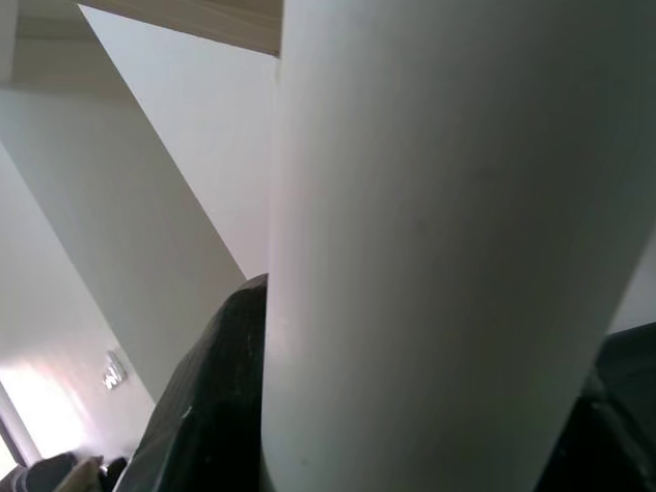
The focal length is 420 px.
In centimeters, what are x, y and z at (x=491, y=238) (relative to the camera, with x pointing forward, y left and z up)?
(5.2, -2.0, 0.1)

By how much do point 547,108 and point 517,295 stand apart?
0.075 ft

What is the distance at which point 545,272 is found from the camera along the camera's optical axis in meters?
0.053

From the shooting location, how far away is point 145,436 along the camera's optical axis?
5.9cm

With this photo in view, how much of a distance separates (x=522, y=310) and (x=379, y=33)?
39 millimetres

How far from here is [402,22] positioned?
0.161ft

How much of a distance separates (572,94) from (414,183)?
0.067 ft

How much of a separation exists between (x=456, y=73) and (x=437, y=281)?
0.082 ft

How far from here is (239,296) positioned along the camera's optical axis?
74 millimetres

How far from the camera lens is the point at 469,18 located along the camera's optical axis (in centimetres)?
4.7

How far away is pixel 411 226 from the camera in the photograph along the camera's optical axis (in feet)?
0.174

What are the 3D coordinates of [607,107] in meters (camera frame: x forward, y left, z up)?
(0.050, -0.033, 0.017)

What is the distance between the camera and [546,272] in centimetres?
5.3

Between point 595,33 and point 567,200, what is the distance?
1.9cm

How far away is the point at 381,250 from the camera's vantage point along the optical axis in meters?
0.055

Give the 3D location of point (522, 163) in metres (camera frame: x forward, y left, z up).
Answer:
(0.050, -0.023, 0.010)

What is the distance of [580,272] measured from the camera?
54mm
